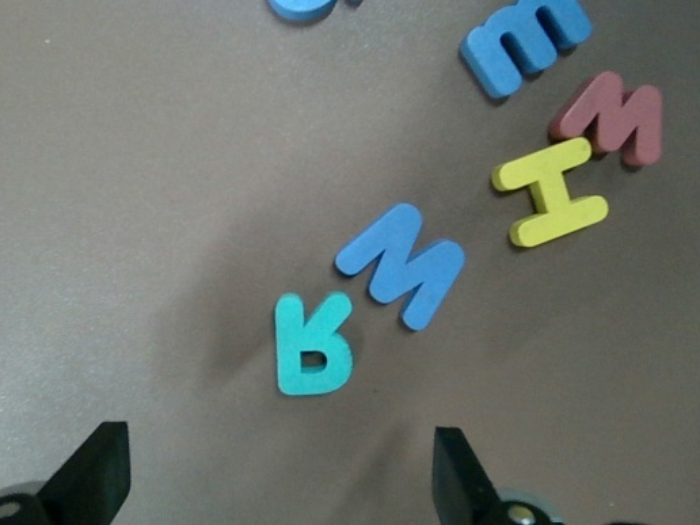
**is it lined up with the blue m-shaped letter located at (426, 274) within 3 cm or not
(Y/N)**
N.

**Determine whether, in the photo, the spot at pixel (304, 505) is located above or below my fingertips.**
Below.

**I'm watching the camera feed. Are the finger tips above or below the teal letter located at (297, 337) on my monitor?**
Below.

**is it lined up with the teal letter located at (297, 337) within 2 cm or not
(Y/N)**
N.

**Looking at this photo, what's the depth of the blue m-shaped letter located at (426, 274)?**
~17.5 cm.

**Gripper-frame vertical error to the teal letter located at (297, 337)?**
3.3 cm up.

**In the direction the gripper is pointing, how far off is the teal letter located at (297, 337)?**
~1.5 cm.

